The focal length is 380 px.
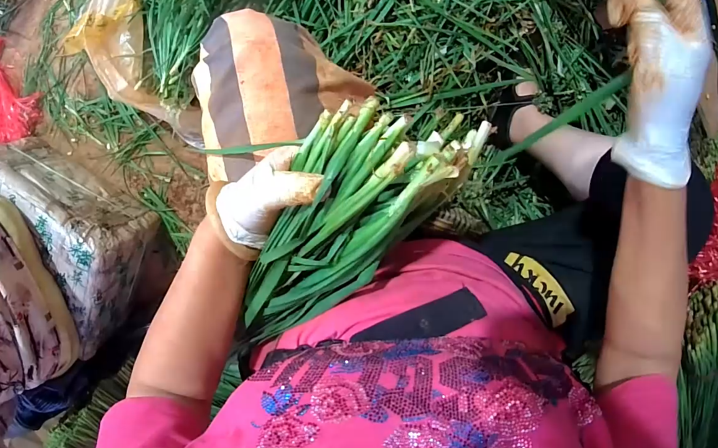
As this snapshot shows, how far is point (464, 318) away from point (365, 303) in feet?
0.275

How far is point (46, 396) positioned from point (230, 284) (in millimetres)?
597

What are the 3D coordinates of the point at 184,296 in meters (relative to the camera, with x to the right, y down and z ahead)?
(-0.147, 0.066, 0.299)

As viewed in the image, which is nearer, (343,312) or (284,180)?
(284,180)

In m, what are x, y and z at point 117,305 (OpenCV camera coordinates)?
(-0.514, 0.195, 0.697)

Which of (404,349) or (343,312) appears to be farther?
(343,312)

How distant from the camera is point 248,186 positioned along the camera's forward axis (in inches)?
10.89

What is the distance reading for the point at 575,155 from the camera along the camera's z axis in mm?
484

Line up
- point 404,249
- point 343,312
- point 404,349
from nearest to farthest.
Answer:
point 404,349 → point 343,312 → point 404,249

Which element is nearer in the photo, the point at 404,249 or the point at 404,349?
the point at 404,349

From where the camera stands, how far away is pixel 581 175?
478 mm

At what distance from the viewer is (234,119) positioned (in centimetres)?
34.0

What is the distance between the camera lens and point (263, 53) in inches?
12.88

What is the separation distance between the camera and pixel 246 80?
0.327 meters

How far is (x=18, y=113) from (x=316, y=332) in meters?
0.982

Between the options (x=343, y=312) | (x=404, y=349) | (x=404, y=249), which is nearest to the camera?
(x=404, y=349)

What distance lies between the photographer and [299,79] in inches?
13.54

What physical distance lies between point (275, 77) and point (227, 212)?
142 millimetres

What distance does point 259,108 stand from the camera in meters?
0.333

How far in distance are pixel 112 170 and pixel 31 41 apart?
459 millimetres

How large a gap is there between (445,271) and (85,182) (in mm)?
785

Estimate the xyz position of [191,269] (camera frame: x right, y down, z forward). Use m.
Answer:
(-0.141, 0.041, 0.301)

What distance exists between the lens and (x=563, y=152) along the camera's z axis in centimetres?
50.8
